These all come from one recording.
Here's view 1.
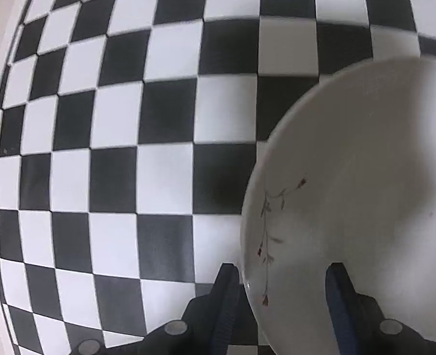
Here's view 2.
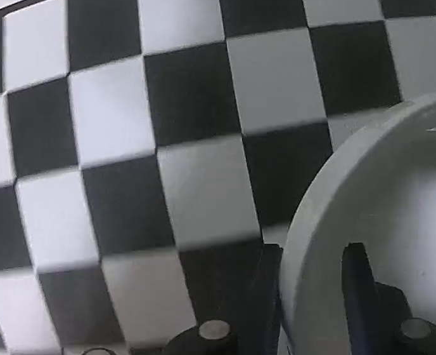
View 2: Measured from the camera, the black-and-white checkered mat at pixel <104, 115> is 18.5 centimetres away.
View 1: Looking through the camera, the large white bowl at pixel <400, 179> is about 15.9 centimetres away.
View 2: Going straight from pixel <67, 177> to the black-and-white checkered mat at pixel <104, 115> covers 3.7 centimetres.
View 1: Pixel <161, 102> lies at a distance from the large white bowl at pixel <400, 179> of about 17.1 centimetres.
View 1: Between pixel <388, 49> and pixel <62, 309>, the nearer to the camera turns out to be pixel <388, 49>.
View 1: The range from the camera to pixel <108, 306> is 21.1 centimetres.
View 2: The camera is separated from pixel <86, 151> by 18.7 centimetres.
